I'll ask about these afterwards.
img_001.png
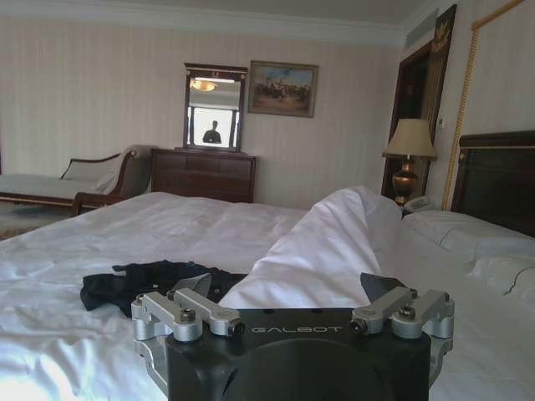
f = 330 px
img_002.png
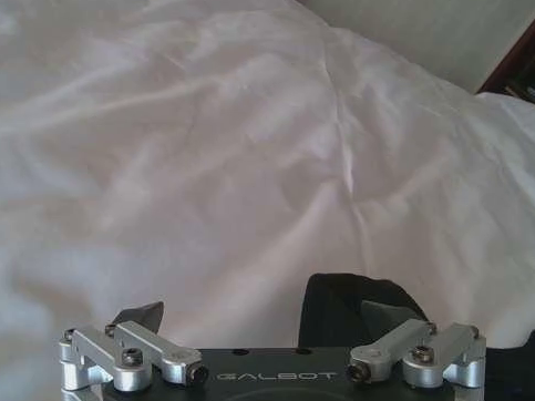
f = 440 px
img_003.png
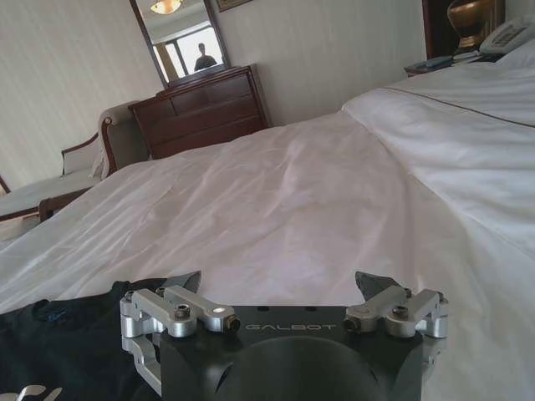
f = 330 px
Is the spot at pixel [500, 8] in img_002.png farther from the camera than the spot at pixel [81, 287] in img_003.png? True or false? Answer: true
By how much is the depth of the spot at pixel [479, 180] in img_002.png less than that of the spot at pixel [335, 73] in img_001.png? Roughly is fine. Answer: 3.2 metres
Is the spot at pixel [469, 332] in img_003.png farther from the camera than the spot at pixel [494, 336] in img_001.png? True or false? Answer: false
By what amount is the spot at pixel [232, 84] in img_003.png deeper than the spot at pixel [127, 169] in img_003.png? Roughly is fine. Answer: about 1.3 metres
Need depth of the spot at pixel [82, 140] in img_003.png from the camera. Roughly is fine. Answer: about 3.6 metres
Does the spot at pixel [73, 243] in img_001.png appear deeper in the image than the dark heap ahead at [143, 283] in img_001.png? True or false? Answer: true
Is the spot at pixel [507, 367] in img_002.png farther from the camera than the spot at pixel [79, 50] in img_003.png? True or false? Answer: false
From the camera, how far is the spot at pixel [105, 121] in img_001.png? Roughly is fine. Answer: about 4.0 metres
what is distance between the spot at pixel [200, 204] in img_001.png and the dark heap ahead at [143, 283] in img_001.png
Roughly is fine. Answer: about 1.2 metres
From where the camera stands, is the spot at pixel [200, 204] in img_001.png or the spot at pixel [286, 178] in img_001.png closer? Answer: the spot at pixel [200, 204] in img_001.png
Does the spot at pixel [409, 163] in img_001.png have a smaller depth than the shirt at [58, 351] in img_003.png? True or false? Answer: false
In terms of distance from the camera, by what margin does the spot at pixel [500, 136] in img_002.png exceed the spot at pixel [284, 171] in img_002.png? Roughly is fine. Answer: about 0.5 metres
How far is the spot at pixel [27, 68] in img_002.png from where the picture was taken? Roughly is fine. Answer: about 0.4 metres
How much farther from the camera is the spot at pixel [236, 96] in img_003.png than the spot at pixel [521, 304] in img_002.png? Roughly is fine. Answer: 2.4 metres
